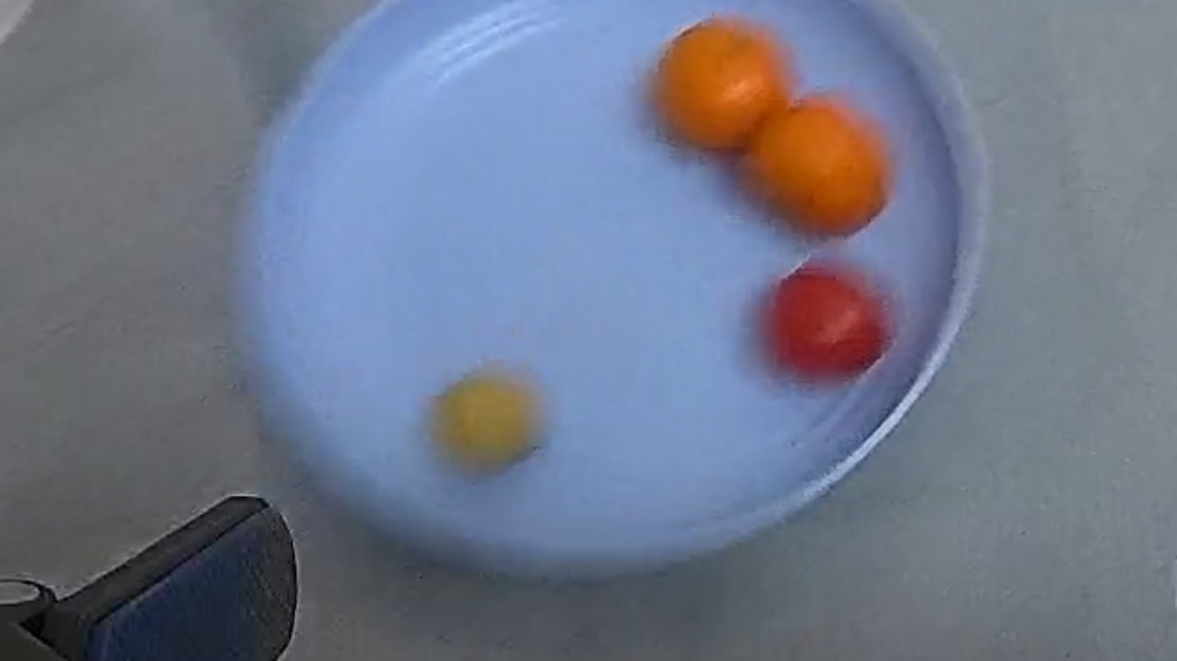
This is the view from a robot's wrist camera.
- In a largest-first ranking, would it be wrong to place the red fruit at pixel (828, 321) behind the blue plate at pixel (421, 134)?
- No
- Which direction, left or right as seen by the camera, moves the red fruit at pixel (828, 321) horizontally farther from the yellow-green fruit at pixel (485, 418)?
- Right
- Hooking the red fruit at pixel (828, 321) and towing it leftward across the picture would take it which way, toward the centre or away from the centre?
- Toward the centre
